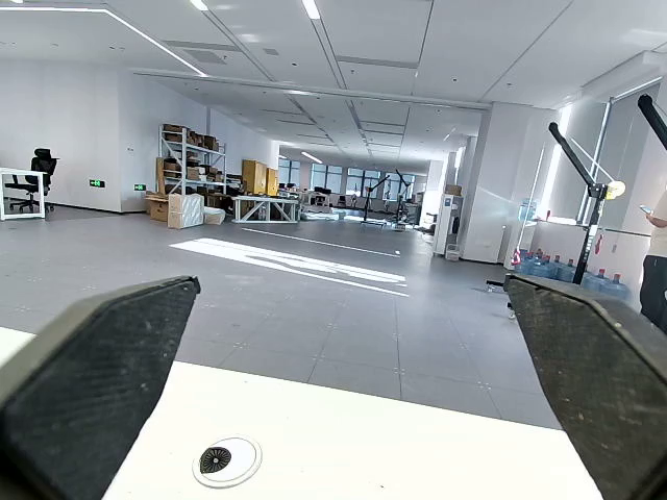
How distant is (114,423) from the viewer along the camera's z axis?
66 millimetres

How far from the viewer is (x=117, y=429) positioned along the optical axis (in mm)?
67

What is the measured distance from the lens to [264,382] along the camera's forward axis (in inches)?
16.16

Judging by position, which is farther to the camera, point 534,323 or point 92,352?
point 534,323

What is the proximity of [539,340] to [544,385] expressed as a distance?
11 mm

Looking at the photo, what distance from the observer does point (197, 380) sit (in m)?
0.400

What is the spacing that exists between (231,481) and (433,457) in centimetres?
19.6

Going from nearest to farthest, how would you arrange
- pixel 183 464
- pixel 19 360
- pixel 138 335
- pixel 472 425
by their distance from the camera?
1. pixel 19 360
2. pixel 138 335
3. pixel 183 464
4. pixel 472 425

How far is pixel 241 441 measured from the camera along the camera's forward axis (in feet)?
1.041

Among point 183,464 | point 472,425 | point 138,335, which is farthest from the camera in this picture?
point 472,425

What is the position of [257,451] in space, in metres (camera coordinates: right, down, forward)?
(-0.086, 0.181, 0.307)

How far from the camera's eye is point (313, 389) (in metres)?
0.410

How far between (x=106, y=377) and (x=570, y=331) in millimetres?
99

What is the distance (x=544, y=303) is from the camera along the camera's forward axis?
0.080 m

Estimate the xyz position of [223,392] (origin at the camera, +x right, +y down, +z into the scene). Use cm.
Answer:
(-15.1, 15.5, 38.6)

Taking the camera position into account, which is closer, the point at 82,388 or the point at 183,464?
the point at 82,388

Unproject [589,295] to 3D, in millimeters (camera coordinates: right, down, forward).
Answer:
(53, 7, 70)

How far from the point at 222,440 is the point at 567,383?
0.335 meters

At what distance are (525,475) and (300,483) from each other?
0.223 metres

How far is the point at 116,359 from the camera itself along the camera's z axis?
2.58 inches

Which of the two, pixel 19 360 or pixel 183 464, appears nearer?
pixel 19 360

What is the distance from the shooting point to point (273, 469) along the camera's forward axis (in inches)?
11.49

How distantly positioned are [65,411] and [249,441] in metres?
0.308
